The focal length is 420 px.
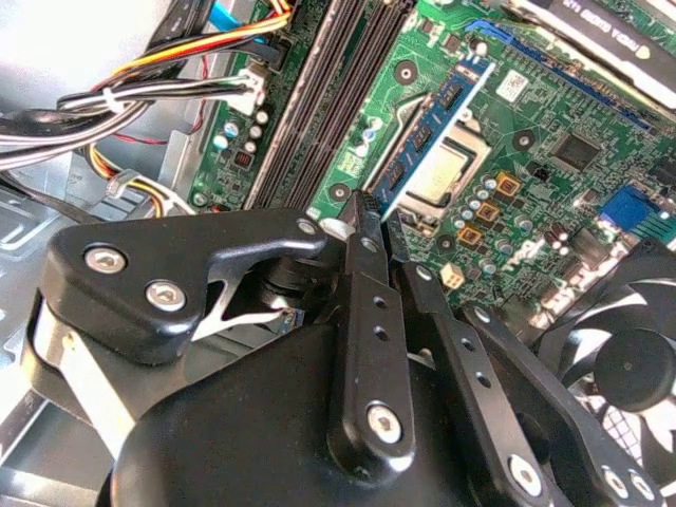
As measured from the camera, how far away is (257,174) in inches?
9.21

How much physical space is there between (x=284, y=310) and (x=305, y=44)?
0.491ft

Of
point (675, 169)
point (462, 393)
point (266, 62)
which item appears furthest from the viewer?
point (675, 169)

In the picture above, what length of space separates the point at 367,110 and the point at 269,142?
0.055 m

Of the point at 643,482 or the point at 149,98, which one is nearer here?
the point at 643,482

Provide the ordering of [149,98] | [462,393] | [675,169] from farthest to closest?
[675,169] > [149,98] > [462,393]

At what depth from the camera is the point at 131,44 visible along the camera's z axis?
22.4 cm

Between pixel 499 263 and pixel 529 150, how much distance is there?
0.249 feet

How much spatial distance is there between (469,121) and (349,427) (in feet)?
0.648

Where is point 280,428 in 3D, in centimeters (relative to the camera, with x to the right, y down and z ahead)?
(-0.9, 2.8, 6.4)

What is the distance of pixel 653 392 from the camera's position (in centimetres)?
16.9

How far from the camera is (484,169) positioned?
238mm

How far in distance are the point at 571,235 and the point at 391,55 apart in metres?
0.156

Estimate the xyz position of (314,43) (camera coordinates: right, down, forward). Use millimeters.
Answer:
(-11, -96, 195)

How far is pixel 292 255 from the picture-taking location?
0.357 feet

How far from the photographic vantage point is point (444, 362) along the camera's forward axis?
9.0cm

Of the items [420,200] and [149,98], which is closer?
[149,98]

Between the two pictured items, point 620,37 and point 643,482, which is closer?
point 643,482

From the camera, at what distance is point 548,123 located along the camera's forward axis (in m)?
0.223

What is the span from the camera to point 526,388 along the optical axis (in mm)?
103

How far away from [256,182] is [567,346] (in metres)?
0.194

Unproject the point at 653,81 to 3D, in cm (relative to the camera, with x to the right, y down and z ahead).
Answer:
(11.0, -5.8, 14.4)

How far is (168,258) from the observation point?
0.082 m
